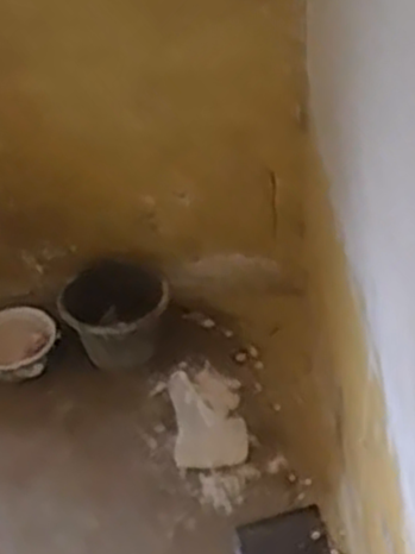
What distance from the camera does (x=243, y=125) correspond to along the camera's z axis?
2.139 meters

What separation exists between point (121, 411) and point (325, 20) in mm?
942

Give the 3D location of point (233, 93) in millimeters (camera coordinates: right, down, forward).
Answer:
(60, -424, 2129)

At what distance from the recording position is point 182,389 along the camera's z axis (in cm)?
192.6

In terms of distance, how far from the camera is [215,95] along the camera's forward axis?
6.964 feet

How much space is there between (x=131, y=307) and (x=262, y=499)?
21.20 inches

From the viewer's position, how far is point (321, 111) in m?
1.872

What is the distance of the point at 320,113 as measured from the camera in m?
1.900

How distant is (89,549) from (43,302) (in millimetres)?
776

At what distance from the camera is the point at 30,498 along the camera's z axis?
1930 millimetres

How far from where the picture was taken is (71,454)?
6.597 ft

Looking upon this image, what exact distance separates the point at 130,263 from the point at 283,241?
37.3cm

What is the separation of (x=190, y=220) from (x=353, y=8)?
2.434 feet

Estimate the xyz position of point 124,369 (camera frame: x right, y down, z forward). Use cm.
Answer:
(-19.0, 20.9, 214.3)

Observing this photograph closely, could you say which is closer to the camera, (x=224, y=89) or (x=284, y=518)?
(x=284, y=518)

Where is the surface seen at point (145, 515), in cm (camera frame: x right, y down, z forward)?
(-12.2, 47.0, 187.1)

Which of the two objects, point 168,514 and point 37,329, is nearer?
point 168,514

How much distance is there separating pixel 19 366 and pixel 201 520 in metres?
0.581

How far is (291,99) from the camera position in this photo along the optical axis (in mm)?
2116

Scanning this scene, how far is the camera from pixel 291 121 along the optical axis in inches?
83.52
